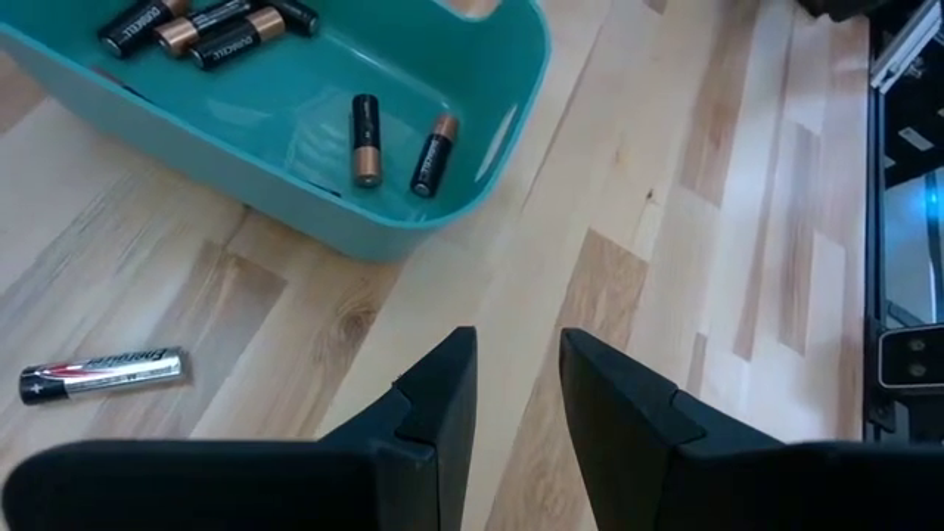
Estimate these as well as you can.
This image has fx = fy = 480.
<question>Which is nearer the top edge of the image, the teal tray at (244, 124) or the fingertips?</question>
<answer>The teal tray at (244, 124) is closer to the top edge than the fingertips.</answer>
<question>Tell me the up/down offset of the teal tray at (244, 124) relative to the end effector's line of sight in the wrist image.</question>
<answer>In the end effector's frame, the teal tray at (244, 124)'s up/down displacement from the approach line is 4.3 centimeters up.</answer>
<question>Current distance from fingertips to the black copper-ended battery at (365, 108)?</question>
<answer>The distance from the fingertips to the black copper-ended battery at (365, 108) is 18.5 centimeters.</answer>
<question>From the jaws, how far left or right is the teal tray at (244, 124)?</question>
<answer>Centering the tool tip on the teal tray at (244, 124) calls for a sideways translation of 12.4 centimeters left.</answer>
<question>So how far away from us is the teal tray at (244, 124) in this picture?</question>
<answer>The z-distance from the camera to the teal tray at (244, 124) is 23.3 centimeters.</answer>
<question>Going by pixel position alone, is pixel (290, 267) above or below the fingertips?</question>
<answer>In the frame, pixel (290, 267) is above the fingertips.</answer>
